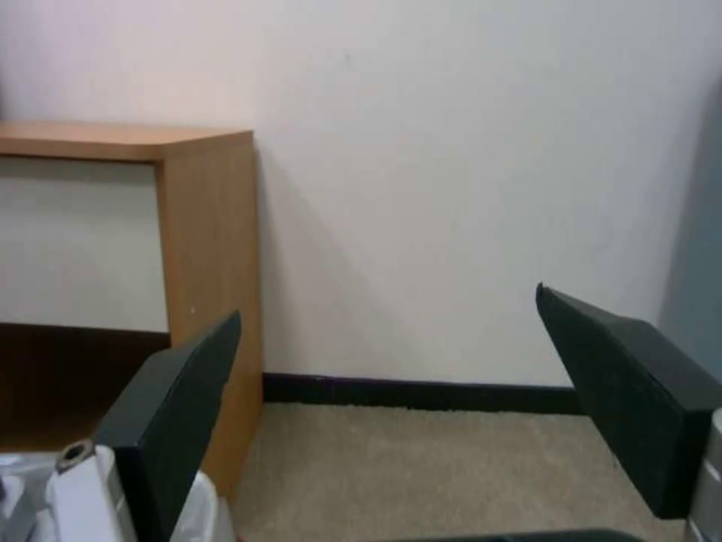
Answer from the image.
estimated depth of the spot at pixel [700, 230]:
67 centimetres
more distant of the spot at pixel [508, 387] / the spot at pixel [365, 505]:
the spot at pixel [508, 387]
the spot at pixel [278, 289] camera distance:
76 centimetres
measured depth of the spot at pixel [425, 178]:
71 centimetres
